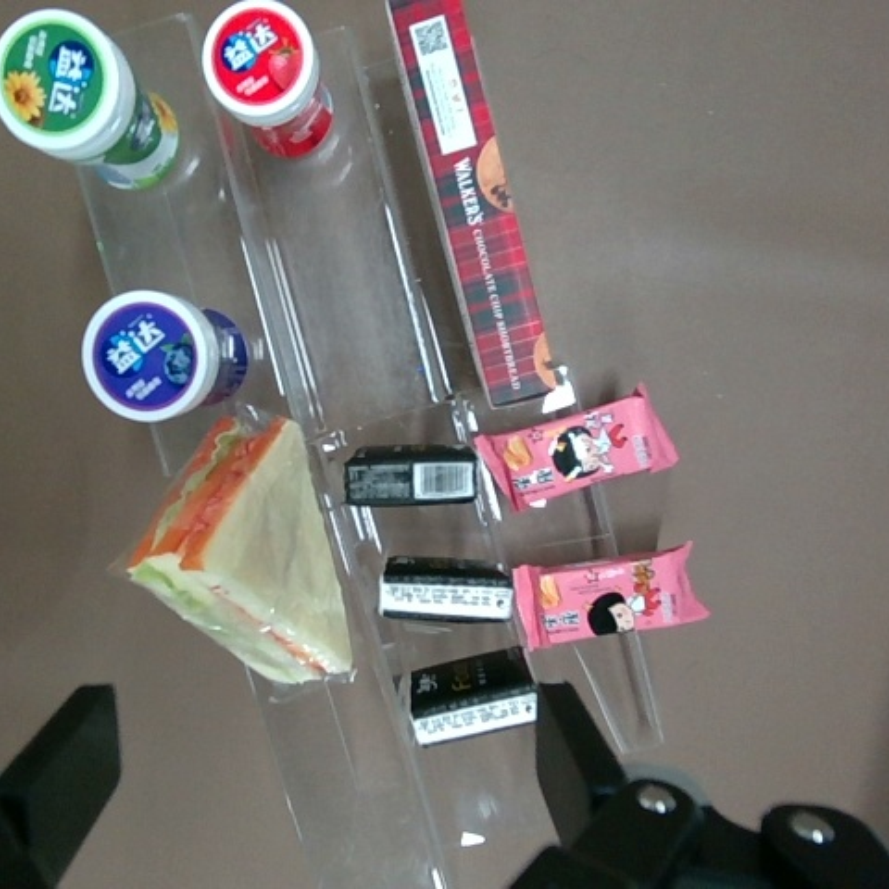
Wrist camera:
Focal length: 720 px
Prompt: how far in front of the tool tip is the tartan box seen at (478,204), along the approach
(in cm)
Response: 27.1

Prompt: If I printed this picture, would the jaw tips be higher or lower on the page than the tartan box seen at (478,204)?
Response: lower

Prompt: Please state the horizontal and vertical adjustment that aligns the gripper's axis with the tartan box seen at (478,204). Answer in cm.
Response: 6.5 right; 15.7 up

